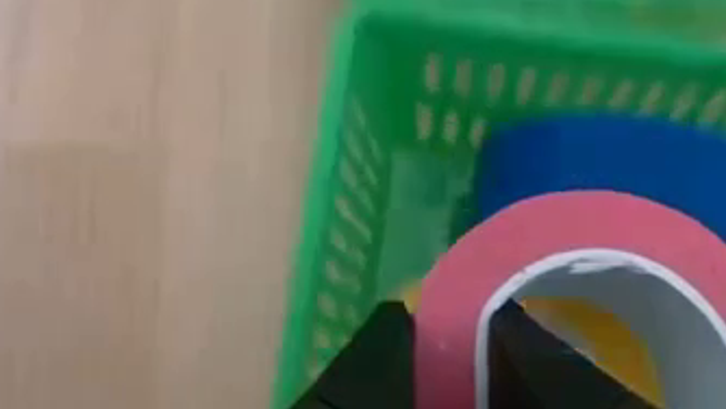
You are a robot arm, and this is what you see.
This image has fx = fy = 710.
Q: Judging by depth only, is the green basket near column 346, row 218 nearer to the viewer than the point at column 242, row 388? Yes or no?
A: yes
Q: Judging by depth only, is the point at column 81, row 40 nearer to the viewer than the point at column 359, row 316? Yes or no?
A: no
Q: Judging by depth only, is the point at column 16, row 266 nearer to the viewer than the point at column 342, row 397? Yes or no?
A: no
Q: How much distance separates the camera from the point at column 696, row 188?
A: 144 mm
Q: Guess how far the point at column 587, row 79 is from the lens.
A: 146 mm
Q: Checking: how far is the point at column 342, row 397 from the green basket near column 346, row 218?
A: 78 mm
